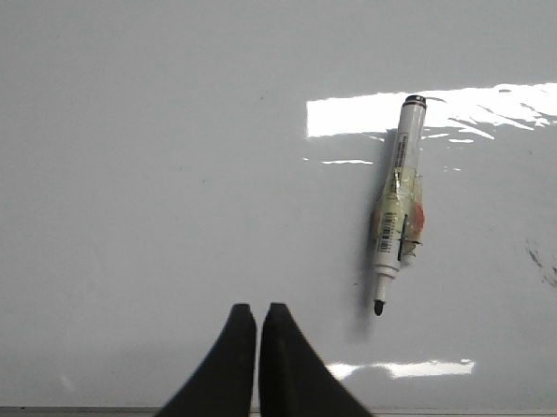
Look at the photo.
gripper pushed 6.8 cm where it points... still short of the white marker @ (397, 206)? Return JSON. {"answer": true}
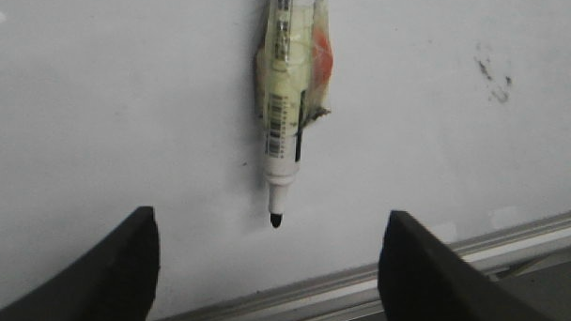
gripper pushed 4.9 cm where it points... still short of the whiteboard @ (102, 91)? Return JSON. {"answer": true}
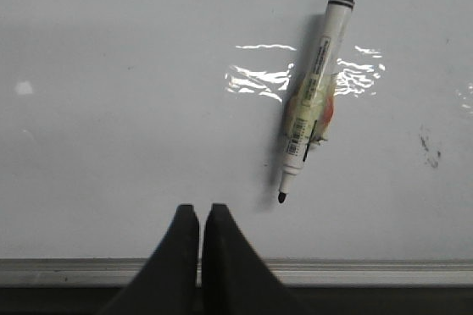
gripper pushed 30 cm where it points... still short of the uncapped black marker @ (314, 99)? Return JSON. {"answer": false}
